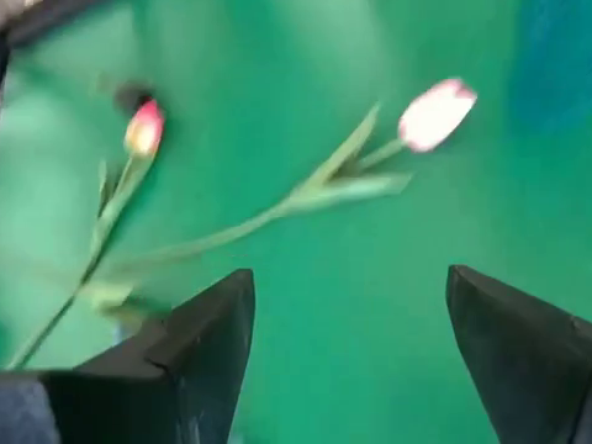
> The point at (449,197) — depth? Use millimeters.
Maybe 278 mm.
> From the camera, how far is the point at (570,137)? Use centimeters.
Approximately 26.2 cm.
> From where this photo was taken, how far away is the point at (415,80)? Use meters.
Its depth is about 0.326 m.
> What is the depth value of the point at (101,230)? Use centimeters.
The depth is 38.6 cm.
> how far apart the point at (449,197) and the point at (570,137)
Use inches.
I get 3.5 in.
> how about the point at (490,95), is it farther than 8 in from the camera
Yep.
